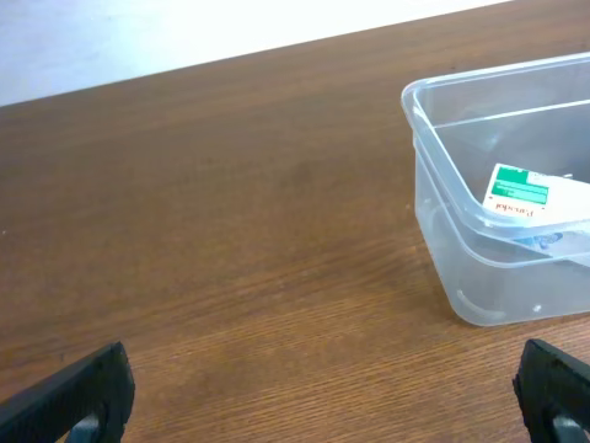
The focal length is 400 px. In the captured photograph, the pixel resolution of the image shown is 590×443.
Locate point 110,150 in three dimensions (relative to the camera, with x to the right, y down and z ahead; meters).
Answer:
(-0.197, -0.076, 0.444)

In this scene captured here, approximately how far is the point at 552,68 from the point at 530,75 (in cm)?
1.4

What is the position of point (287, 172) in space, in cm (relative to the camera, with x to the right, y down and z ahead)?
(-0.6, -4.4, 36.6)

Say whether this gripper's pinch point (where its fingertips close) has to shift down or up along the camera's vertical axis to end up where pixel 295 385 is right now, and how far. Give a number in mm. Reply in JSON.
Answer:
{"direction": "down", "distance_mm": 59}

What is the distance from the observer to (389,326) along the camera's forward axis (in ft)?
0.790

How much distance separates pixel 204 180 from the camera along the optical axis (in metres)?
0.378

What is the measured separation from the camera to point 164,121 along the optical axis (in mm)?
471

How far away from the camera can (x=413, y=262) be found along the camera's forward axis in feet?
0.889

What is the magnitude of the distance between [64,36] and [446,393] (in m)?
0.582

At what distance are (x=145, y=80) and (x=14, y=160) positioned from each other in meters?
0.191

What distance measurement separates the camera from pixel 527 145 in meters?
0.273

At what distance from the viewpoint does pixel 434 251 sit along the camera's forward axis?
0.253m

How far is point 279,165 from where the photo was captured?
1.230 feet

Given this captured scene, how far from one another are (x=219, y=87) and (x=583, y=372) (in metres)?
0.502

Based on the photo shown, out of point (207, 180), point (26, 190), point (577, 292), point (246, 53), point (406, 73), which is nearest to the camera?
point (577, 292)

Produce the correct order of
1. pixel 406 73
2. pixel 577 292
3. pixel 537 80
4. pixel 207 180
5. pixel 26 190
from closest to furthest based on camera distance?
1. pixel 577 292
2. pixel 537 80
3. pixel 207 180
4. pixel 26 190
5. pixel 406 73

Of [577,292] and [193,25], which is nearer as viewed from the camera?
[577,292]

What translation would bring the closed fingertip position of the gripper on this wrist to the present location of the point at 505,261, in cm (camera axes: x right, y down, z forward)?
(9.0, -1.5, 8.2)

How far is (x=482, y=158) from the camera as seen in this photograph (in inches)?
10.89

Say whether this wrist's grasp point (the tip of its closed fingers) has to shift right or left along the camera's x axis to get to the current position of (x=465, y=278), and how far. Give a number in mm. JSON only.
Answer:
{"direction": "right", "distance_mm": 82}

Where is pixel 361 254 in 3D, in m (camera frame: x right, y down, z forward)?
(0.049, 0.023, 0.284)

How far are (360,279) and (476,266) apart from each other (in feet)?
0.308

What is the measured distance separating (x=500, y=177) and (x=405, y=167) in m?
0.094

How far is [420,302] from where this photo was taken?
0.817 feet

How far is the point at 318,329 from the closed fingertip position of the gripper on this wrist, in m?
0.158

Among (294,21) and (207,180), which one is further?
(294,21)

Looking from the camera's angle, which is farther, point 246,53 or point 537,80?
point 246,53
